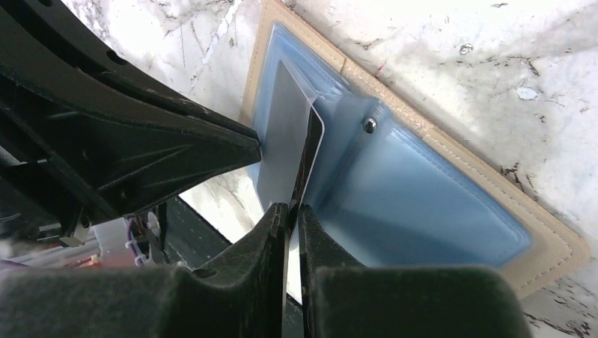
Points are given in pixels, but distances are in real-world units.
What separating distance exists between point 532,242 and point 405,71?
72 mm

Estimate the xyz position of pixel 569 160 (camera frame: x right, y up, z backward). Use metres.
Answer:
(0.078, 0.003, -0.092)

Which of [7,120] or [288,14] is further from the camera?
[288,14]

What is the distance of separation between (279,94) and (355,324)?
0.450ft

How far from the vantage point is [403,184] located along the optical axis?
124 millimetres

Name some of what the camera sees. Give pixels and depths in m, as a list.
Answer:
- card (281,149): 0.159 m

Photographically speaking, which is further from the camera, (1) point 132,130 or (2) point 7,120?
(1) point 132,130

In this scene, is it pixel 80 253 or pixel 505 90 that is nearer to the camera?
pixel 505 90

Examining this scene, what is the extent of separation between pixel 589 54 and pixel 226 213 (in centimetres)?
22.2

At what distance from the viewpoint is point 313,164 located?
5.47 inches

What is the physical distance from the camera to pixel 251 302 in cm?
5.8

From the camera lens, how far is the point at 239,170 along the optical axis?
8.72 inches

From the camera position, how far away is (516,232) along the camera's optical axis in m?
0.101

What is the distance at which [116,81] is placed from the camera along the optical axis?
145 millimetres

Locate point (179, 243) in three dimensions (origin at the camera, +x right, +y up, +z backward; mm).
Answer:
(-122, -76, -334)

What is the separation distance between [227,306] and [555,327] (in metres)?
0.115

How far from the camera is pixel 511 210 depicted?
102mm

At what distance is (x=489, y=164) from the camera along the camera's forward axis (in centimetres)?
10.7
